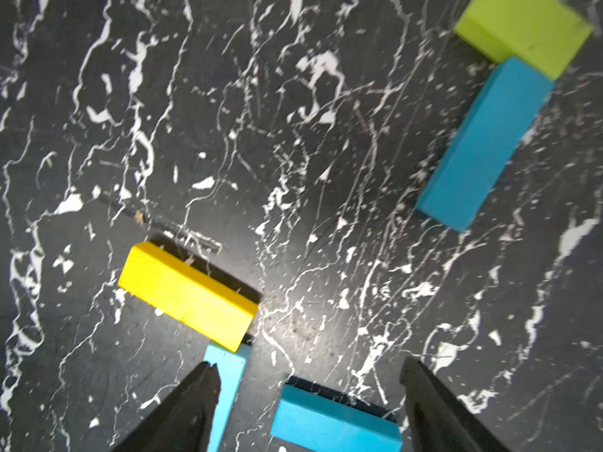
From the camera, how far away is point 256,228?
0.577 feet

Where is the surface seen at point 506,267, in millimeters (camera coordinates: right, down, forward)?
(137, 26, 163)

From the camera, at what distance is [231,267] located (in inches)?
7.15

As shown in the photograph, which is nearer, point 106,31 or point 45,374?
point 106,31

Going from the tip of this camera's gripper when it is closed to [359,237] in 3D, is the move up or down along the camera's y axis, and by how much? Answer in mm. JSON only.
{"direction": "up", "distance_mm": 44}

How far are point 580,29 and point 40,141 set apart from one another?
0.333 meters

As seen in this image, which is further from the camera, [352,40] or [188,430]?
[352,40]

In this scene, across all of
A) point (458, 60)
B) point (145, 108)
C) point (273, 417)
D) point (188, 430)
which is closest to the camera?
point (188, 430)

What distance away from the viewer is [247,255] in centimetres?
17.9

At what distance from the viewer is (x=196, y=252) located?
7.17 inches

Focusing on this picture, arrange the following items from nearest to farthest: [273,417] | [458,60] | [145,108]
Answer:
[458,60], [145,108], [273,417]

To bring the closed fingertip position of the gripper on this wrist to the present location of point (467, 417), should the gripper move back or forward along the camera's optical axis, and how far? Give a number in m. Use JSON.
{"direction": "back", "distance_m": 0.029}

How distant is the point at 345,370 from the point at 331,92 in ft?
0.589

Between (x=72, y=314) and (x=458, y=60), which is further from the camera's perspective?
(x=72, y=314)

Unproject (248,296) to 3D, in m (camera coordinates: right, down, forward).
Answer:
(-0.038, 0.047, 0.183)

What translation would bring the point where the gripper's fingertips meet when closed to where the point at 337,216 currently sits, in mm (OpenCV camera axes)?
(19, -57, 75)

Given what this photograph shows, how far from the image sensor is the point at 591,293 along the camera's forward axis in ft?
0.522

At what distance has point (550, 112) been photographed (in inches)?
5.84

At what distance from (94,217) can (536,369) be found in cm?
32.7

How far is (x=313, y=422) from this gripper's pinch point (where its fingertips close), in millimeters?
112

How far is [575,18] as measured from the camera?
0.128 meters

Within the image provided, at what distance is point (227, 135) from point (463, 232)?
6.57 inches

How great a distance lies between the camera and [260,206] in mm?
173

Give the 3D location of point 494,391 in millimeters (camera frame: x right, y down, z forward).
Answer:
(139, 111, 175)

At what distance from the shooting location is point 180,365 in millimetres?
195

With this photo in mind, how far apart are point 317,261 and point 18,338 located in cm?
23.7

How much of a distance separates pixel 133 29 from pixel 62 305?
0.618 feet
